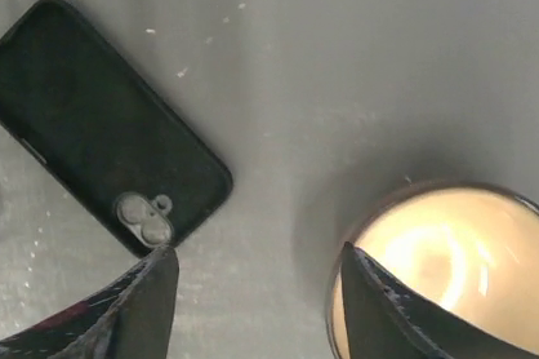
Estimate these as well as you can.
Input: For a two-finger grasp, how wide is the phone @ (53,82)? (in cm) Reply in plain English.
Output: Around 7.8 cm across.
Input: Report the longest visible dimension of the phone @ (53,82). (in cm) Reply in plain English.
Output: 15.3 cm, roughly.
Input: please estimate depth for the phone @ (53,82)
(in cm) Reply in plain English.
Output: It's roughly 28.9 cm from the lens.
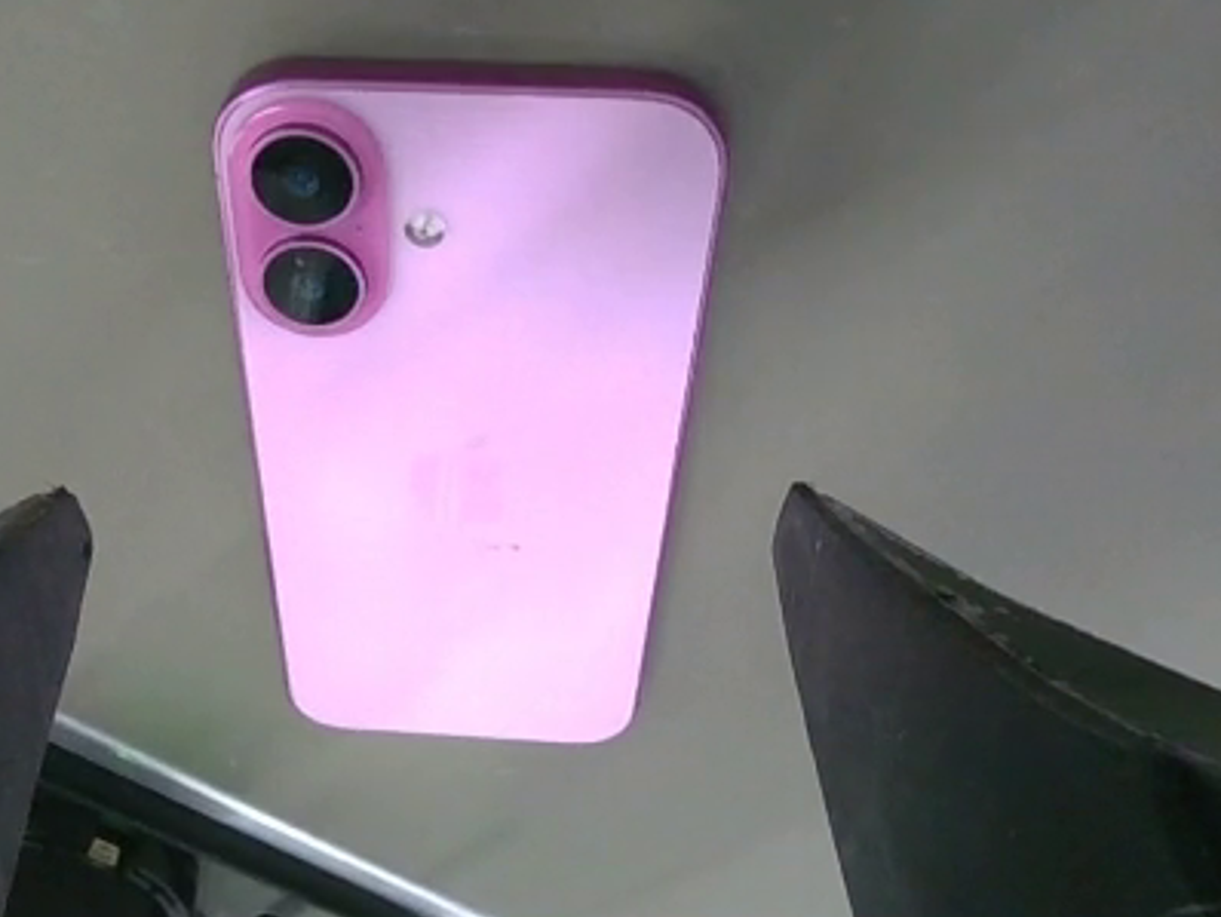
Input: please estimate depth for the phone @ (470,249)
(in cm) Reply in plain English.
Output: It's roughly 17.3 cm from the lens.
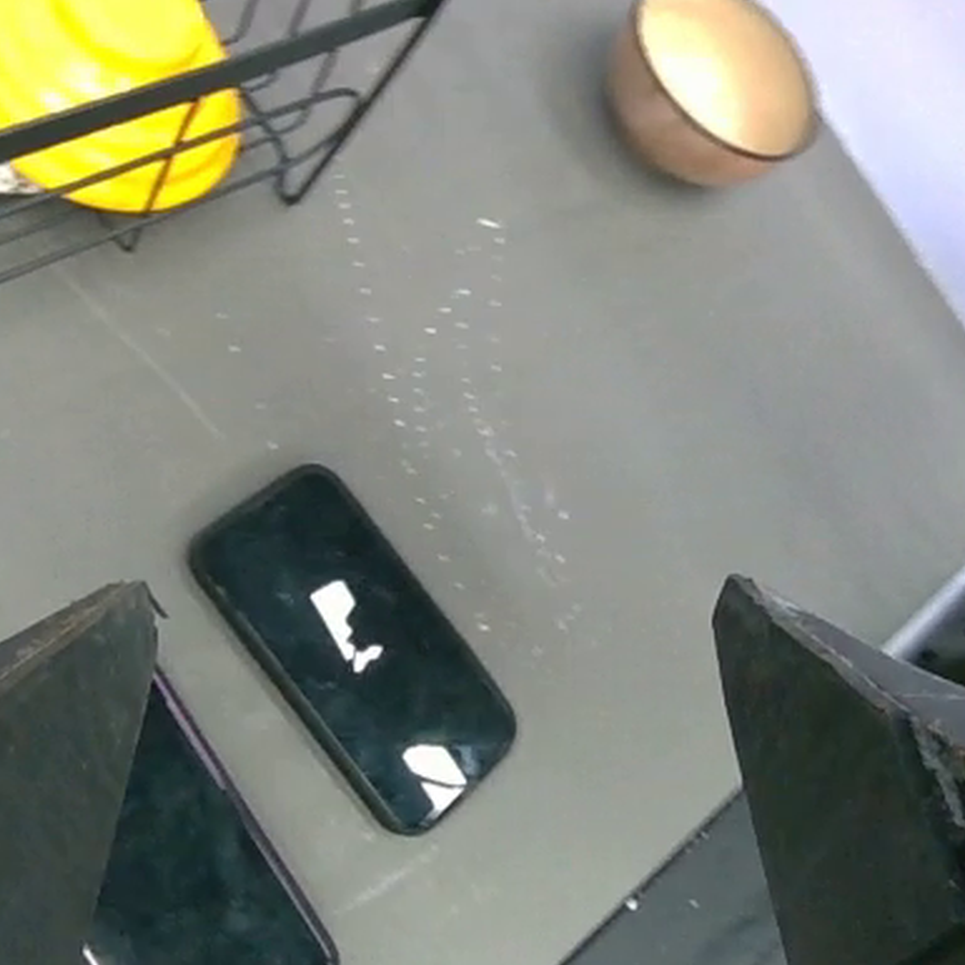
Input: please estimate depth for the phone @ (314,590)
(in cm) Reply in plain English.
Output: It's roughly 40.3 cm from the lens.
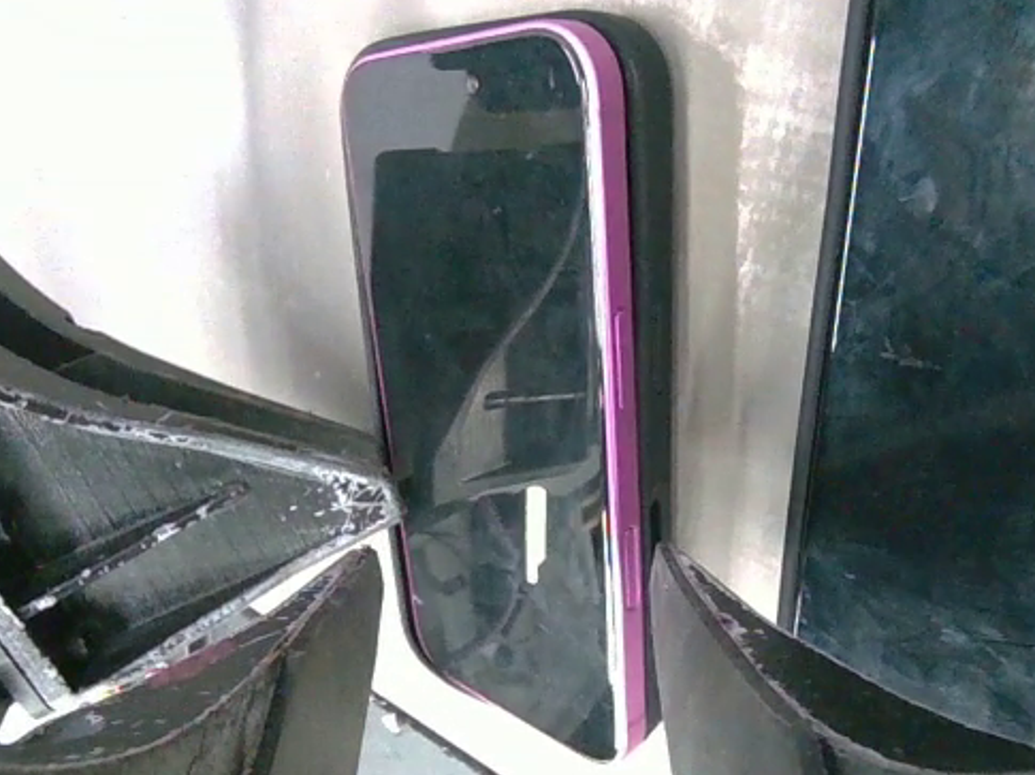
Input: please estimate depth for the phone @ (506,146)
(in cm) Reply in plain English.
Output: It's roughly 14.6 cm from the lens.
